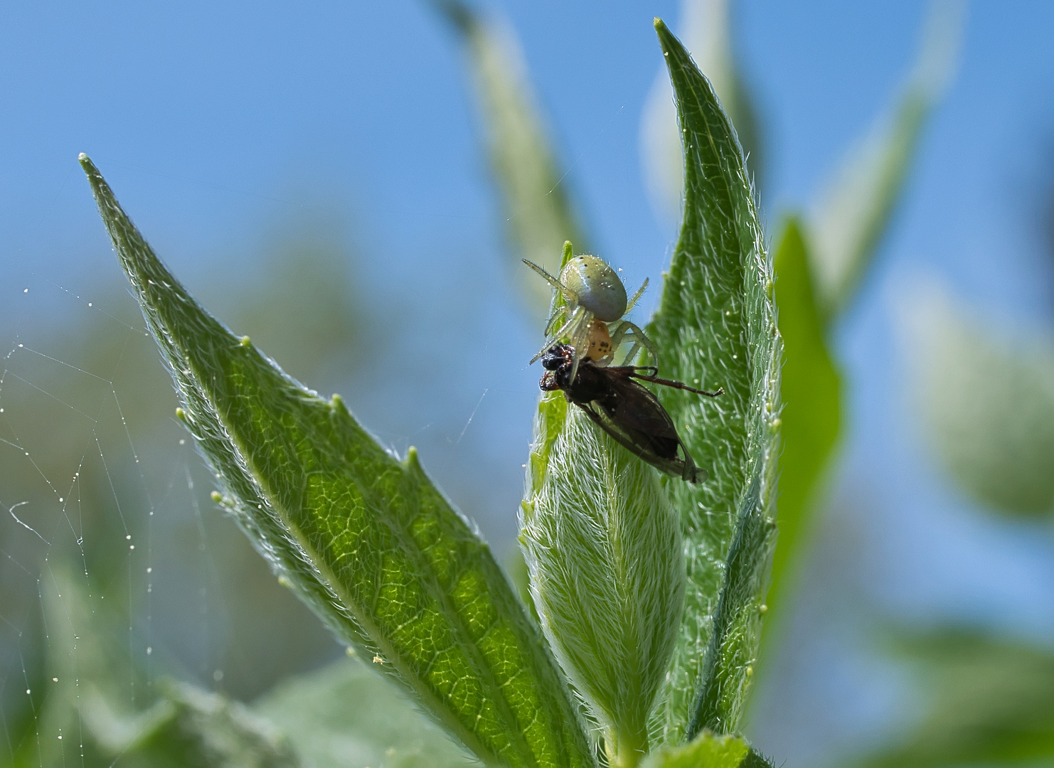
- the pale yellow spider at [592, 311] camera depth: 5.3 cm
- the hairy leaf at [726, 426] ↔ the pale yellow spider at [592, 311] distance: 0.7 cm
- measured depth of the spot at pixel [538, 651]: 5.2 cm
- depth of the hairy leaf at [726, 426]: 5.5 cm
